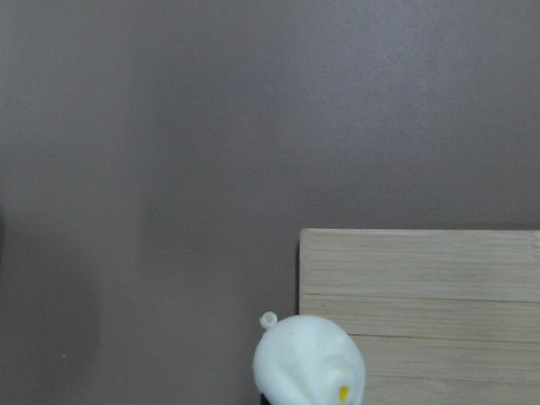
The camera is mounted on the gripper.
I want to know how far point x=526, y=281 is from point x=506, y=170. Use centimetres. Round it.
~7 centimetres
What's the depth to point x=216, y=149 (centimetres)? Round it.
~29 centimetres
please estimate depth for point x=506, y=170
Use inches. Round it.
~10 inches
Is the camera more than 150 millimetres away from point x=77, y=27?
yes
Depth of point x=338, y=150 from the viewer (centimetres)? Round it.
~28 centimetres
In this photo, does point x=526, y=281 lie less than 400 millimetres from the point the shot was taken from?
yes
